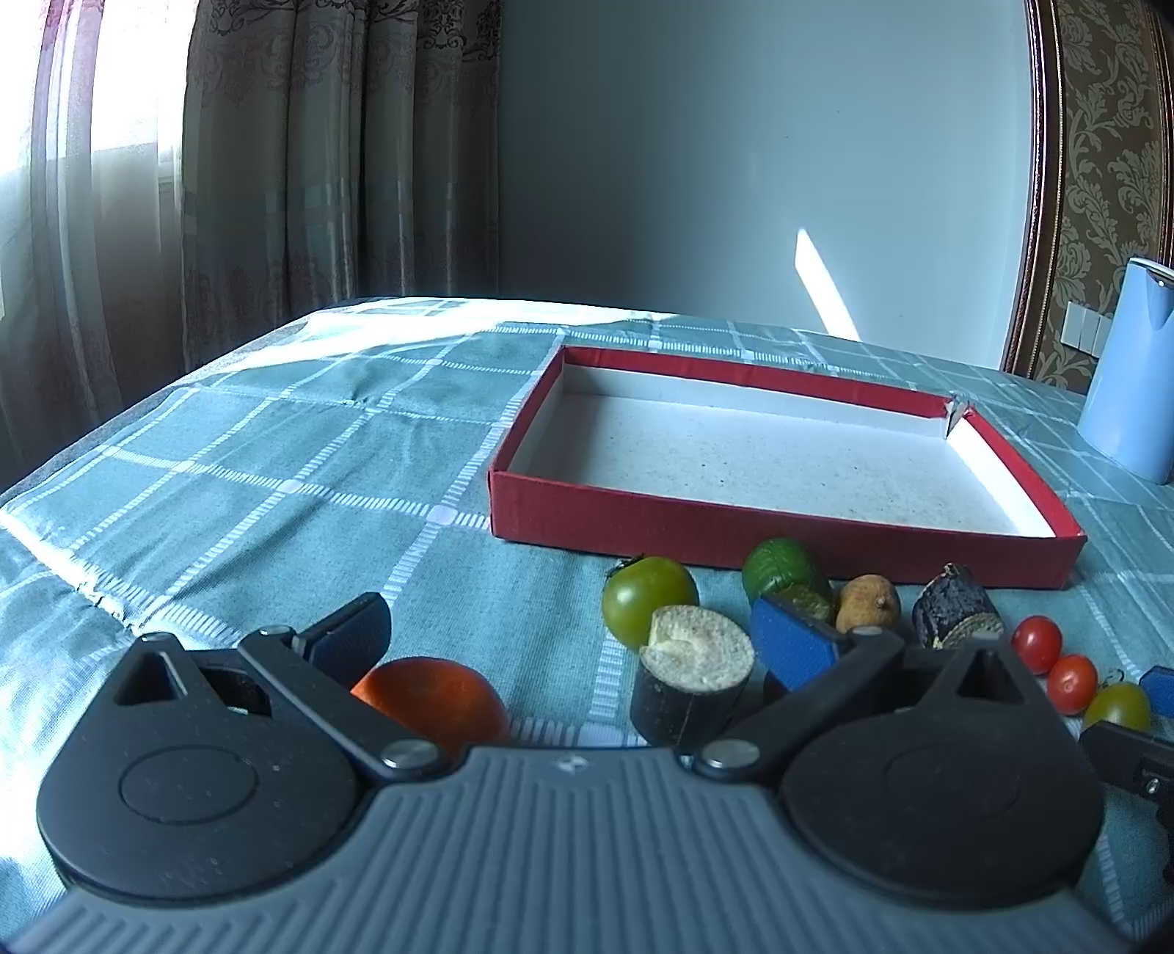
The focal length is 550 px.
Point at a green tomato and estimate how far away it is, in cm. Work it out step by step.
Pixel: (646, 584)
Edges: (606, 625), (682, 566)
Size in pixels = sqrt((682 - 606)^2 + (625 - 566)^2) = 96 px
Real size: about 3.3 cm
Distance = focal length * real size / size in pixels = 550 * 3.3 / 96 = 18.9 cm
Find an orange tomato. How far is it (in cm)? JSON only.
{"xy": [442, 700], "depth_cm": 12.6}
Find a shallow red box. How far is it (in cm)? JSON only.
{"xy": [629, 452], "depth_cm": 31.3}
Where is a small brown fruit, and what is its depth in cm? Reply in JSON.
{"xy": [870, 601], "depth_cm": 17.7}
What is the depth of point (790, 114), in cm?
90.5
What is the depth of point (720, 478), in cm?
29.2
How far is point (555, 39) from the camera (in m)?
1.01
